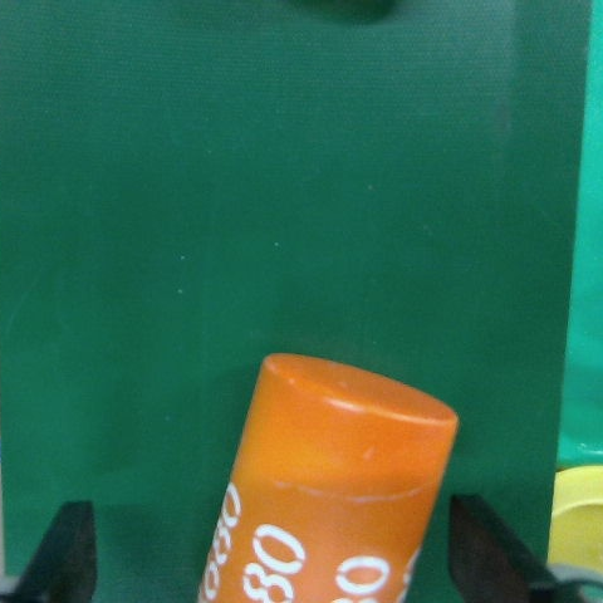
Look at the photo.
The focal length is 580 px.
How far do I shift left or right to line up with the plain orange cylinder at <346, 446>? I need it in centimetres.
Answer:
1.3 centimetres right
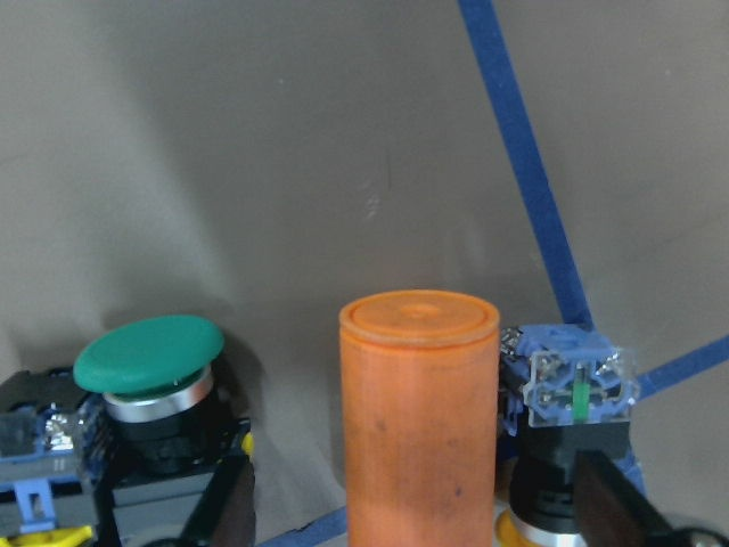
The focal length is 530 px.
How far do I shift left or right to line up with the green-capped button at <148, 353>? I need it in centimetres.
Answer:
7.3 centimetres left
